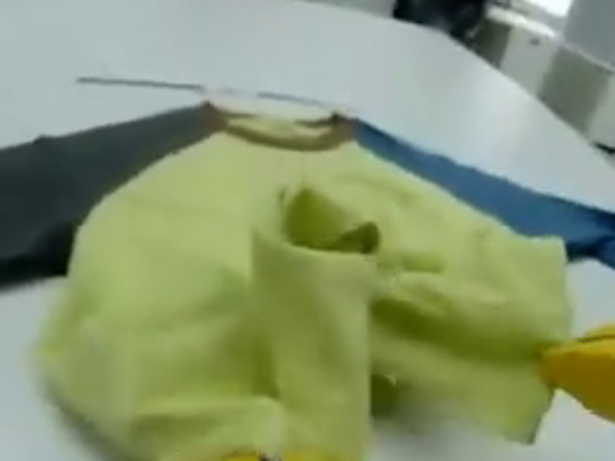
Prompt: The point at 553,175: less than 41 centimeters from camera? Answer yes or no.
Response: No.

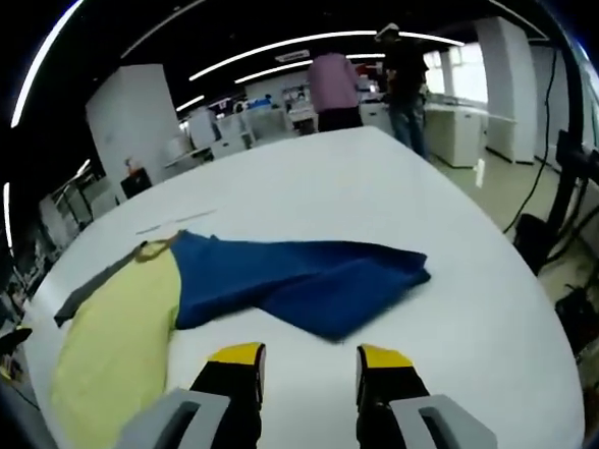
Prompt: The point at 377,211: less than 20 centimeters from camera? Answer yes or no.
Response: No.

